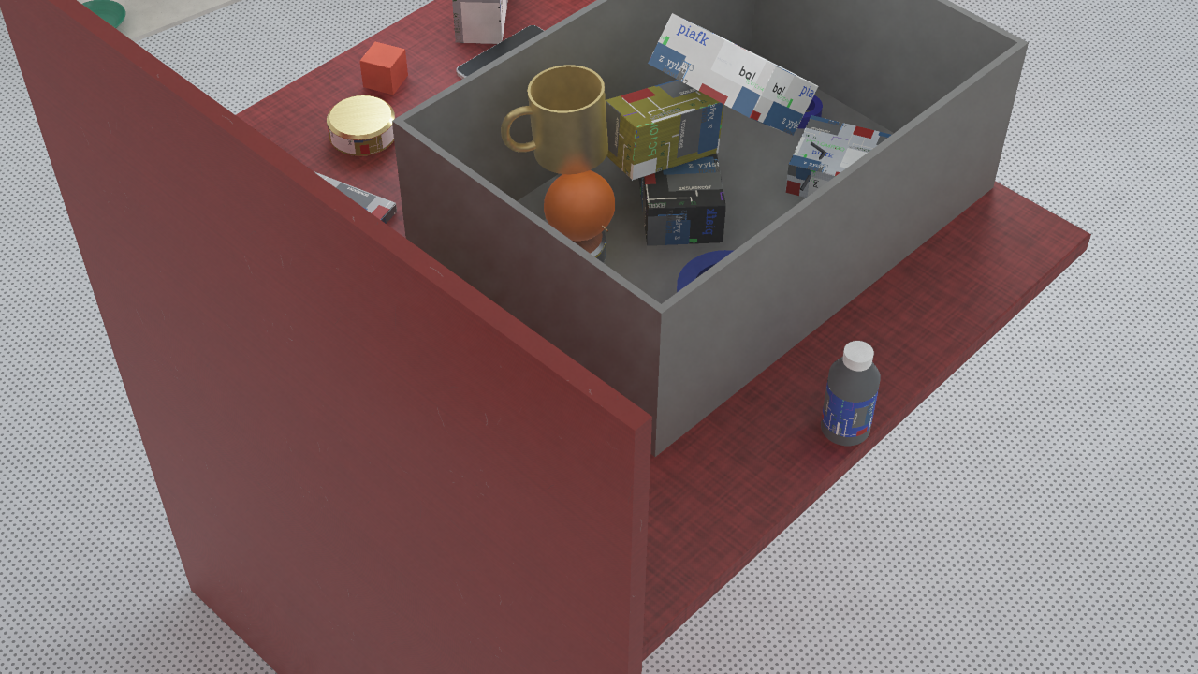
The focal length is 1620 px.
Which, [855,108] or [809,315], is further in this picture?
[855,108]

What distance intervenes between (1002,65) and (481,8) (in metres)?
0.704

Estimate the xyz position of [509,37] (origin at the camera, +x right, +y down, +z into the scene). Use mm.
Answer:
(-120, -403, 2177)

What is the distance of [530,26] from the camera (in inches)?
86.37

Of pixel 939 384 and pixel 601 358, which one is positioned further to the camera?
pixel 939 384

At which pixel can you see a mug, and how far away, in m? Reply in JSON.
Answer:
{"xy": [567, 130], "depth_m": 1.779}

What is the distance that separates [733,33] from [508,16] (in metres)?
0.321

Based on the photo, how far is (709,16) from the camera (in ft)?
6.741

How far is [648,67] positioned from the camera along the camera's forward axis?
2.016m

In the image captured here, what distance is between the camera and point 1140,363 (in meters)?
2.907

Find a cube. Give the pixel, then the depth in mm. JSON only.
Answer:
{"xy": [384, 67], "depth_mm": 2078}

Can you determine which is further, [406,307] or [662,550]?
[662,550]

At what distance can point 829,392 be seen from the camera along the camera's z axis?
167.5 centimetres

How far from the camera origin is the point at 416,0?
3.644 metres

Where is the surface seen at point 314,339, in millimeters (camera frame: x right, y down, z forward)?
(-287, 2, 1628)

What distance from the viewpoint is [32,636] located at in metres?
2.517

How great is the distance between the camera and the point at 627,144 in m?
1.855

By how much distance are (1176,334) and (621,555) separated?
6.173 ft

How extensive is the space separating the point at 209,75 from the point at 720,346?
210.8 cm
